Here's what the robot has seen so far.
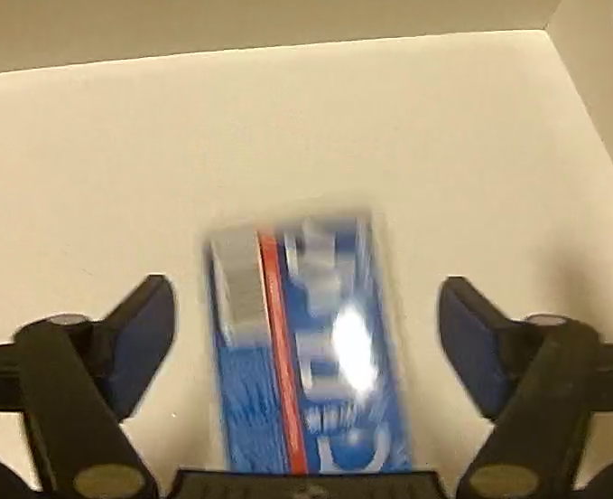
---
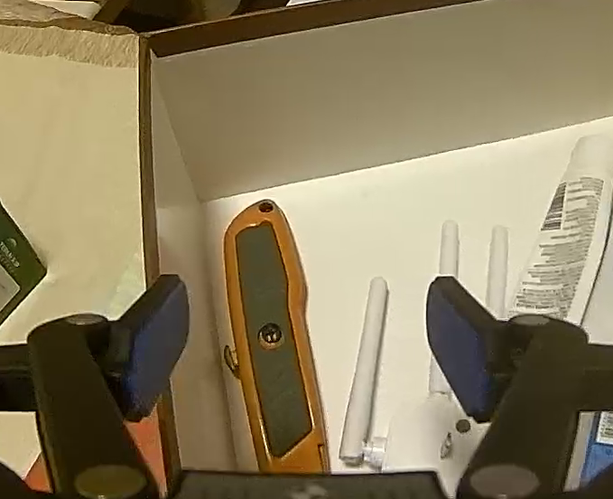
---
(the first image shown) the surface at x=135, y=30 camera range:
28 cm
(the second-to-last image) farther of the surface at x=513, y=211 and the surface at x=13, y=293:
the surface at x=513, y=211
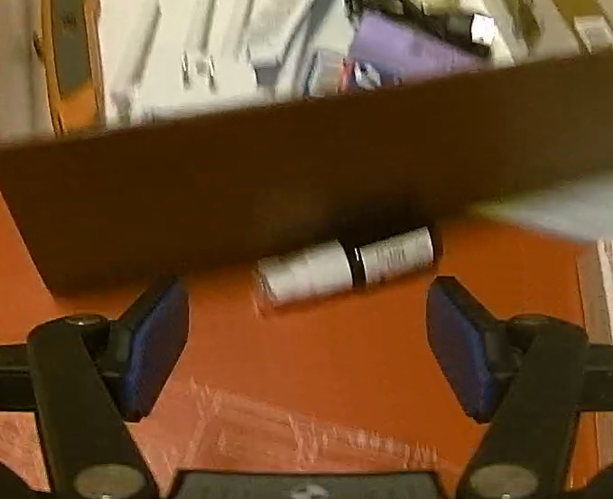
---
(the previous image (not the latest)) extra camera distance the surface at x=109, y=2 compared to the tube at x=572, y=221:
69 cm
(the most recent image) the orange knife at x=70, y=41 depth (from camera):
34 cm
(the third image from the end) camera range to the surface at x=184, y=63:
31 cm
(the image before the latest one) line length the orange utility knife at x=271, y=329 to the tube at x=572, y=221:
15 cm
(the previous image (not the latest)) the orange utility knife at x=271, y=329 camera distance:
29 cm
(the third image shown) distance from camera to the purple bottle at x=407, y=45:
36 cm
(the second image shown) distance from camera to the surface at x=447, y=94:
31 cm
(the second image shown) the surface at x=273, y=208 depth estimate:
32 cm
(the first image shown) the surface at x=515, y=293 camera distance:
28 cm
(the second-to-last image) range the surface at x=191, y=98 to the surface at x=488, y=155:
16 cm
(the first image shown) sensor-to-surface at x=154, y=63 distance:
30 cm
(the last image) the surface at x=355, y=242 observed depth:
31 cm
